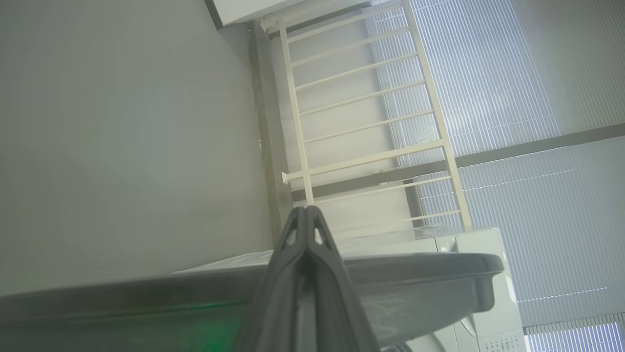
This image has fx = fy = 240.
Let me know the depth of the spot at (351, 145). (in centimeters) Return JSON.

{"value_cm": 129.9}

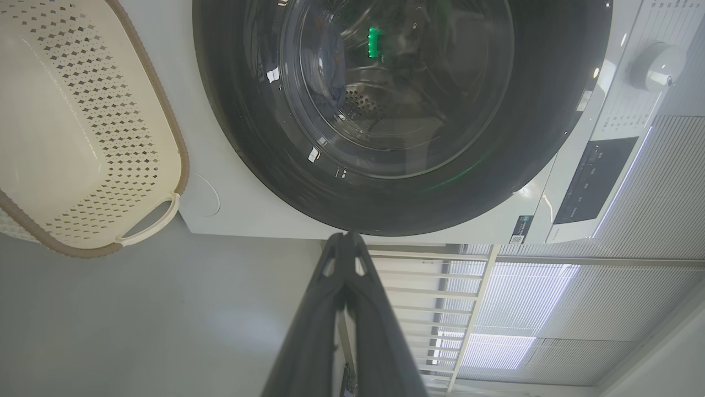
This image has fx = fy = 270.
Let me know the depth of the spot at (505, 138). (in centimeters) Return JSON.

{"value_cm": 34.0}

